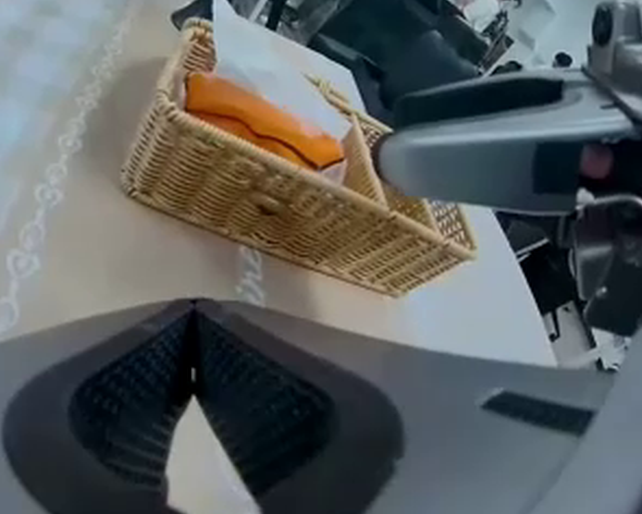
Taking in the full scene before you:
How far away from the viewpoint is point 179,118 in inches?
5.98

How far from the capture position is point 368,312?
32.7 centimetres

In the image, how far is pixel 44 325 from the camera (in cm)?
14.1

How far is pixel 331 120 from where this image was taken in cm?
23.7

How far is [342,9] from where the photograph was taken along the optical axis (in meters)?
1.151

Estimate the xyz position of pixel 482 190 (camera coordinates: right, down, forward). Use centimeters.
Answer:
(6.3, -2.2, 13.0)

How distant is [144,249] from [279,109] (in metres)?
0.133

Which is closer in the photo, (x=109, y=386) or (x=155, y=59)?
(x=109, y=386)

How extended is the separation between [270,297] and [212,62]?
0.655 ft

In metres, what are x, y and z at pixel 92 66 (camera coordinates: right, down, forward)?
(-0.207, -0.171, 0.217)

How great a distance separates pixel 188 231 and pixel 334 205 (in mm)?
106

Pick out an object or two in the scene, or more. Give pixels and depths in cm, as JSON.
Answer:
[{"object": "tan table runner", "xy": [99, 240], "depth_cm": 17.8}]

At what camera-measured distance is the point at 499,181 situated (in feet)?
0.413

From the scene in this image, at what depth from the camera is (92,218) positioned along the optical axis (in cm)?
17.9

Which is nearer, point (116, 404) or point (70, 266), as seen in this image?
point (116, 404)

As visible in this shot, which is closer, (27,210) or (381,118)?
(27,210)

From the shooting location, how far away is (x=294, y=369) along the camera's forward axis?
7.9 centimetres

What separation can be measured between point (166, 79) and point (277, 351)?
161mm
